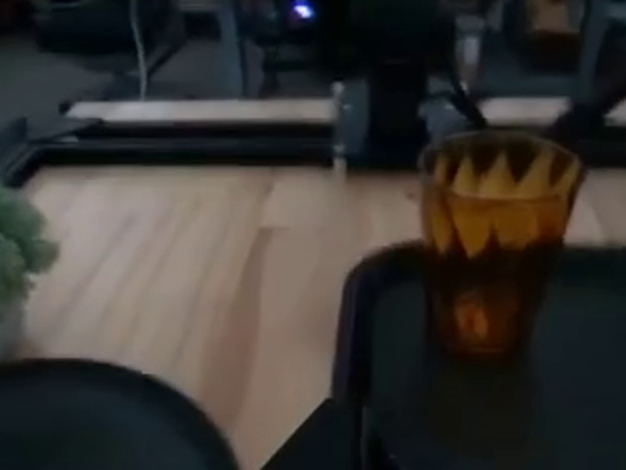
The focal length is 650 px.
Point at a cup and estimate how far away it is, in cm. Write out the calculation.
Pixel: (499, 175)
Edge pixels: (446, 351), (513, 132)
Size in pixels = √((513 - 446)² + (351 - 132)²) = 229 px
Real size ≈ 13.6 cm
Distance from the camera = focal length × real size / size in pixels = 650 × 13.6 / 229 = 38.6 cm
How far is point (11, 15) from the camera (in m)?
3.41
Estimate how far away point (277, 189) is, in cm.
59.3
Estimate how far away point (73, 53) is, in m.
2.85
